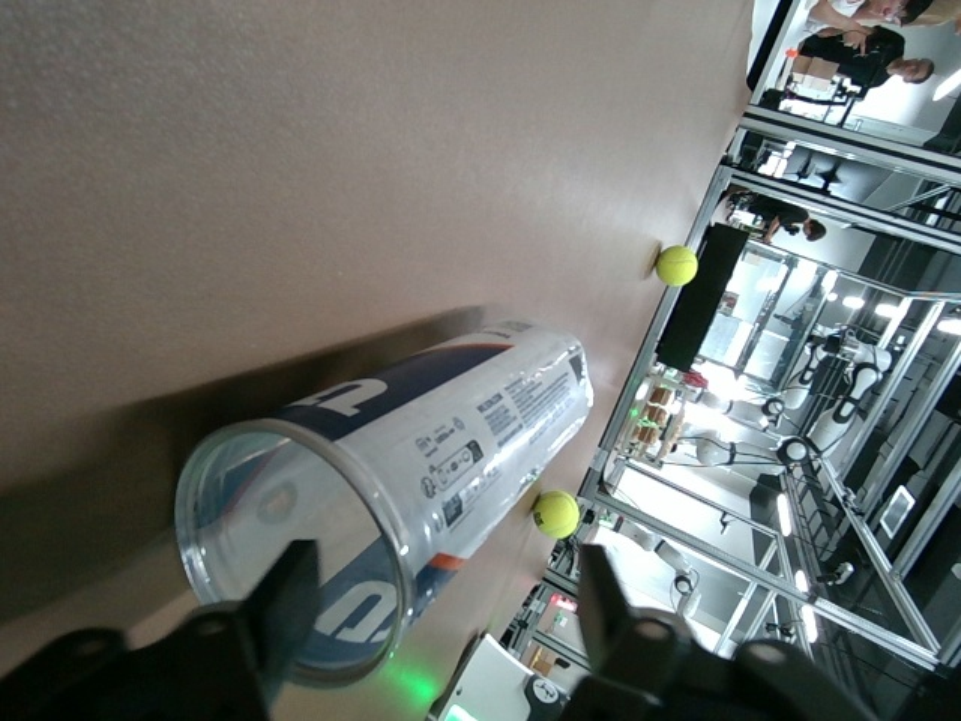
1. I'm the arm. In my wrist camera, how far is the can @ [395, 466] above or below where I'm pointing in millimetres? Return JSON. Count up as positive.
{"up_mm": 38}
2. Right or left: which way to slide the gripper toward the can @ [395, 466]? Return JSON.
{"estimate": "left"}
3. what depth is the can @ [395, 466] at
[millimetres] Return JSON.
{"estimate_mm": 150}
